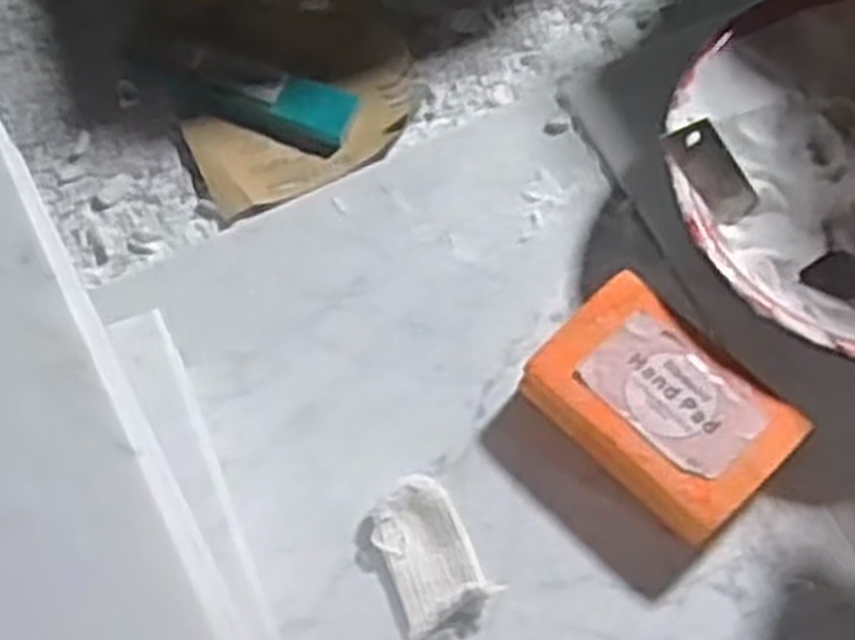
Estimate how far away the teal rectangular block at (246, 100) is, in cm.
50.6
